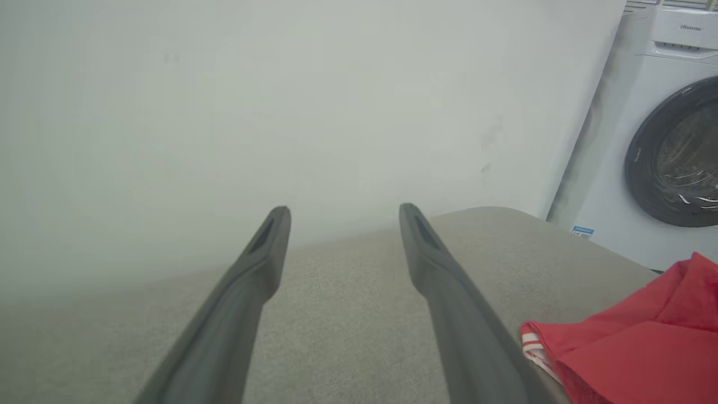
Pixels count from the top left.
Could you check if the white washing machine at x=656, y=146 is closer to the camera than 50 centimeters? No
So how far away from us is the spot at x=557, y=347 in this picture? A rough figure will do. 26 centimeters
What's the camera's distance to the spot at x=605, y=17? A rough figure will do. 82 centimeters
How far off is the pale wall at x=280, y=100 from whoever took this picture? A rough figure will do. 47 centimeters
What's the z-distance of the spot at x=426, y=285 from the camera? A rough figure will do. 8 centimeters
